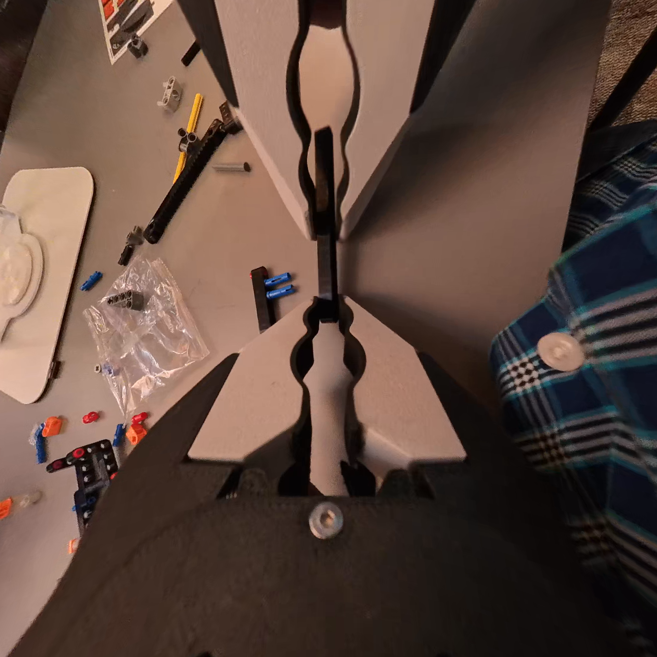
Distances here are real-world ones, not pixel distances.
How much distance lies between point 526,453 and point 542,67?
6.76 inches

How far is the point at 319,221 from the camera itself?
0.143 meters

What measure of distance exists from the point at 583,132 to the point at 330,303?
5.29 inches

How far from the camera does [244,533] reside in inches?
1.86

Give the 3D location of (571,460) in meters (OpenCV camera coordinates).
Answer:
(0.061, 0.033, 0.069)

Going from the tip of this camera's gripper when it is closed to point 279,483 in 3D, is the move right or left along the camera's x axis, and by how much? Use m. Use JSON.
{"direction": "left", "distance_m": 0.027}

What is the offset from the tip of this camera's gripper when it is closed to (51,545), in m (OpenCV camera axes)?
(-0.226, 0.192, 0.073)

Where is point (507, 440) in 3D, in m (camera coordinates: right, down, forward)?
(0.043, 0.027, 0.067)

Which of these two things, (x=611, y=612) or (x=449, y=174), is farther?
(x=449, y=174)

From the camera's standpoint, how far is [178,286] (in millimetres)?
203

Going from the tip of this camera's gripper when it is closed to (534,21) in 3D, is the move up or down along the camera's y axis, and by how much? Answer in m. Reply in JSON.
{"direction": "up", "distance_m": 0.132}

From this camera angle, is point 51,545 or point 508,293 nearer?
point 508,293

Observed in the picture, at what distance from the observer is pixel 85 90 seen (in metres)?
0.278

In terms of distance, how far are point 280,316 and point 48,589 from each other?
29.6cm

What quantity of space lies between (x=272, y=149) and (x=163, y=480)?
0.381 feet

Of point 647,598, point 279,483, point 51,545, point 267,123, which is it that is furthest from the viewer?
point 51,545

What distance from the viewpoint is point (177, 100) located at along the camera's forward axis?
0.222 metres

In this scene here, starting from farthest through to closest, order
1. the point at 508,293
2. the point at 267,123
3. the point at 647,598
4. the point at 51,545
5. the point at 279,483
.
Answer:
the point at 51,545
the point at 279,483
the point at 508,293
the point at 267,123
the point at 647,598

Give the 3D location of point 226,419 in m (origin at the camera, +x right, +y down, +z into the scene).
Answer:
(-0.027, 0.024, 0.072)

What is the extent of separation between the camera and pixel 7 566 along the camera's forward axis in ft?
0.799

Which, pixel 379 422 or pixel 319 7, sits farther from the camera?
pixel 319 7

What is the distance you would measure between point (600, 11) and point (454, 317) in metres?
0.149

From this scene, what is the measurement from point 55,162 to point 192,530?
407 mm

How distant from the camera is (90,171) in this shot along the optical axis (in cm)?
26.0

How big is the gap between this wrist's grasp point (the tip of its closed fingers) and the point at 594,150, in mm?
188

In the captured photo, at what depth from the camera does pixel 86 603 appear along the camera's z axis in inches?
1.69

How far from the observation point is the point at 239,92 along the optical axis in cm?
9.6
